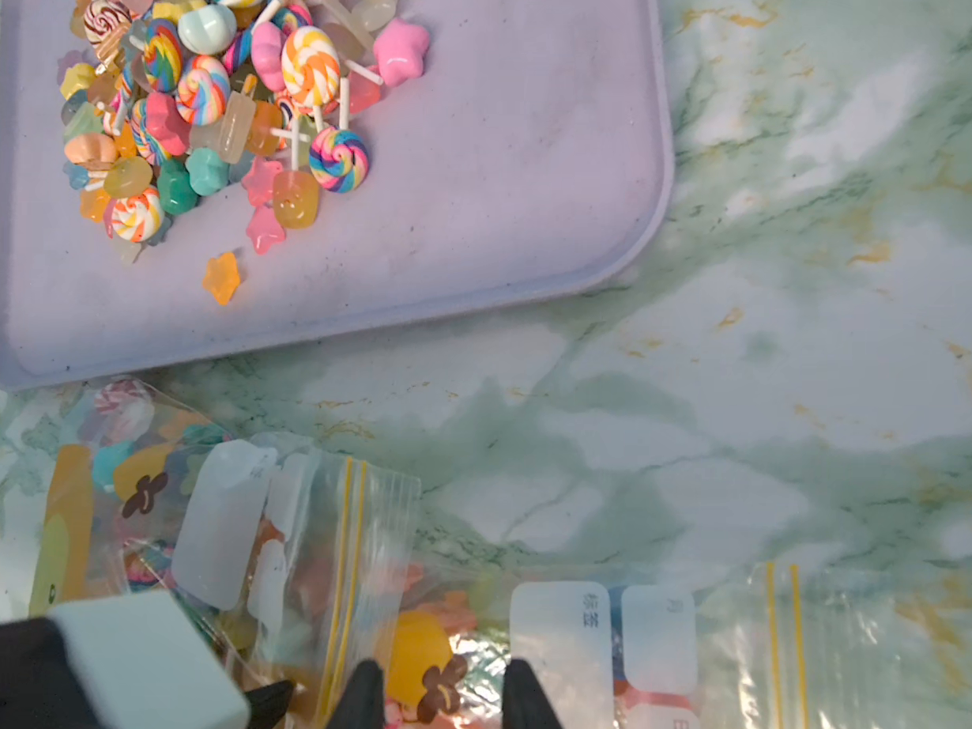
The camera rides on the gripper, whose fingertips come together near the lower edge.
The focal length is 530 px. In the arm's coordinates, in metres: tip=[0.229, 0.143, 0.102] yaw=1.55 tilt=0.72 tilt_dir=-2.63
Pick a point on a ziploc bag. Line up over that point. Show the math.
Ziploc bag: at (726, 696)
Going straight down, the gripper lands at: (524, 603)
Offset right in the image ~ 0.052 m
Offset up in the image ~ -0.019 m
Image right, in the arm's axes = (cos(yaw), sin(yaw)) = (cos(1.55), sin(1.55)) = (0.021, 1.000)
Image up, in the arm's axes = (-sin(yaw), cos(yaw)) = (-1.000, 0.021)
Move = offset right * image right + offset up * image up = 0.052 * (0.021, 1.000) + (-0.019) * (-1.000, 0.021) = (0.020, 0.052) m
Goal = tip + move = (0.229, 0.143) + (0.020, 0.052) = (0.249, 0.195) m
Distance to move = sqrt(0.020**2 + 0.052**2) = 0.056 m
Lined up to begin with (within 0.02 m)? 0.056 >= 0.02, so no
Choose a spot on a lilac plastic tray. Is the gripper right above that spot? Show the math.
Lilac plastic tray: at (510, 198)
Going straight down, the gripper lands at: (524, 603)
Offset right in the image ~ -0.008 m
Offset up in the image ~ 0.130 m
Image right, in the arm's axes = (cos(yaw), sin(yaw)) = (cos(1.55), sin(1.55)) = (0.021, 1.000)
Image up, in the arm's axes = (-sin(yaw), cos(yaw)) = (-1.000, 0.021)
Move = offset right * image right + offset up * image up = -0.008 * (0.021, 1.000) + 0.130 * (-1.000, 0.021) = (-0.130, -0.005) m
Goal = tip + move = (0.229, 0.143) + (-0.130, -0.005) = (0.099, 0.138) m
Distance to move = sqrt((-0.130)**2 + (-0.005)**2) = 0.130 m
Lined up (within 0.02 m)? 0.130 >= 0.02, so no
